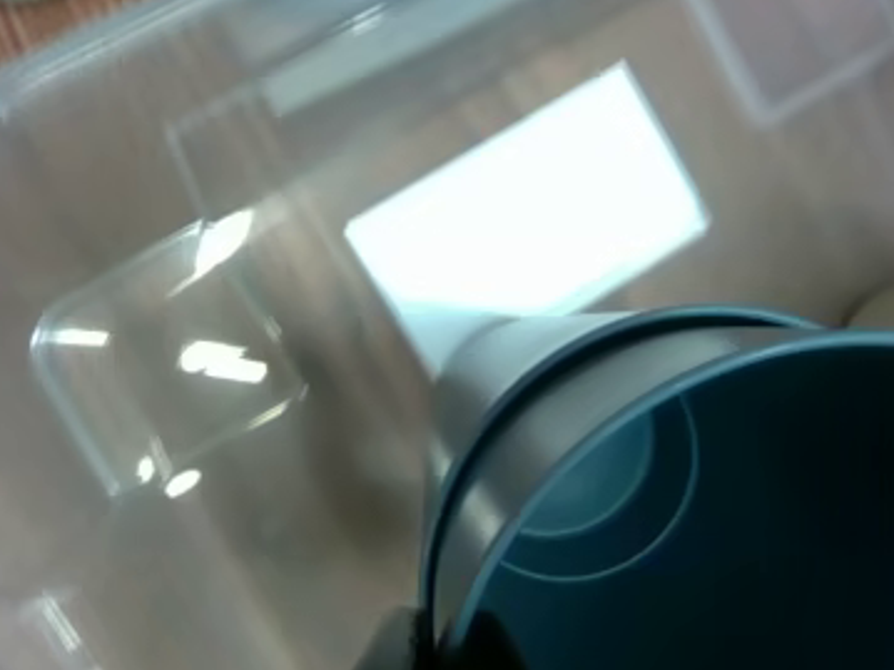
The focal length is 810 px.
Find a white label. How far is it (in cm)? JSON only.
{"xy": [519, 180], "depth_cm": 30.4}
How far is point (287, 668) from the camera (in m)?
0.295
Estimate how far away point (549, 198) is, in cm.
30.6
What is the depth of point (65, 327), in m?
0.286
